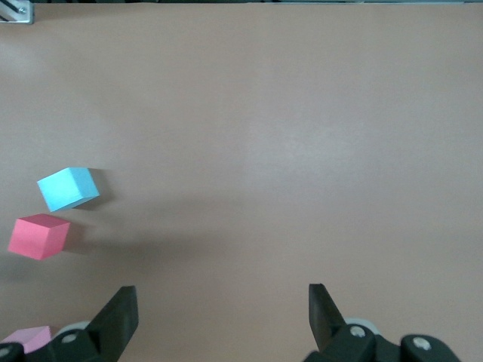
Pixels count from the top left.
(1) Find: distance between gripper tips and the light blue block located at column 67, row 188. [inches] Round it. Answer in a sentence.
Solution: The fingertips are 18 inches from the light blue block located at column 67, row 188.
